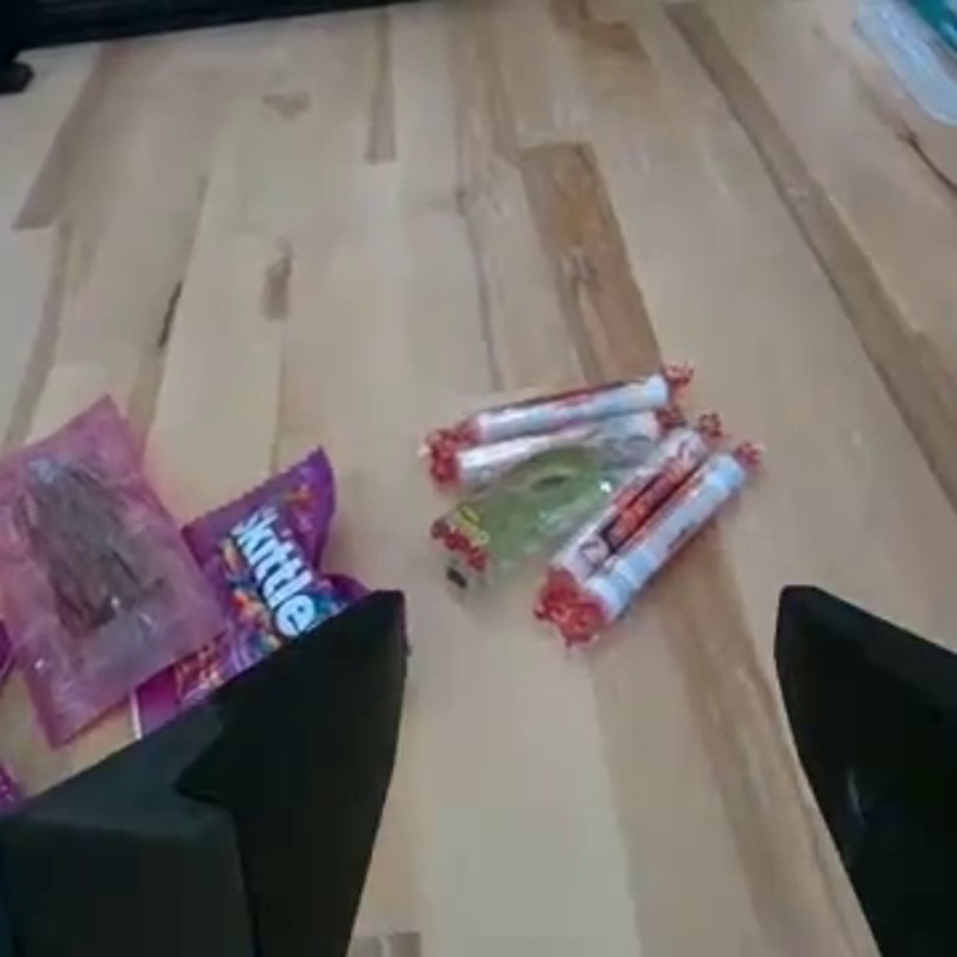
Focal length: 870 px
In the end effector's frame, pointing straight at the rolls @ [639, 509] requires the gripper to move down.
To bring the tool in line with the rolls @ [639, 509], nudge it right.
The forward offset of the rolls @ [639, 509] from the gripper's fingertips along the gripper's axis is 13.2 cm.
